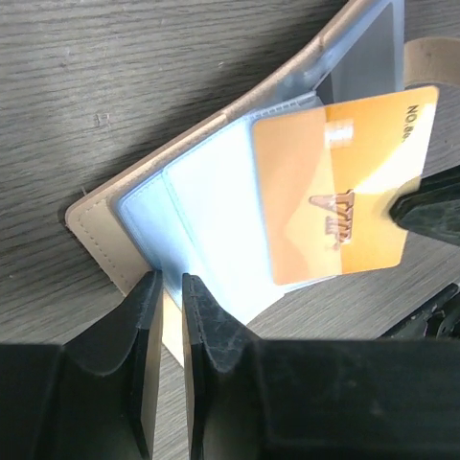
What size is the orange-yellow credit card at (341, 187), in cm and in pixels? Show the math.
Real size ≈ 5.4 cm
Opposite edges: (262, 201), (420, 174)
Apparent size = √((420 - 262)² + (201 - 174)²) = 160 px
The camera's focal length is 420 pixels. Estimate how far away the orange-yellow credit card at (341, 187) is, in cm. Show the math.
Distance from the camera = focal length × real size / apparent size = 420 × 5.4 / 160 = 14.2 cm
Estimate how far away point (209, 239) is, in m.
0.150
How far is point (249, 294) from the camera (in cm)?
17.4
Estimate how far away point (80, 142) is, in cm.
11.9
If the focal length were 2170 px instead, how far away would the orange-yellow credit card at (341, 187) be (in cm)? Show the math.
Distance from the camera = focal length × real size / apparent size = 2170 × 5.4 / 160 = 73.2 cm
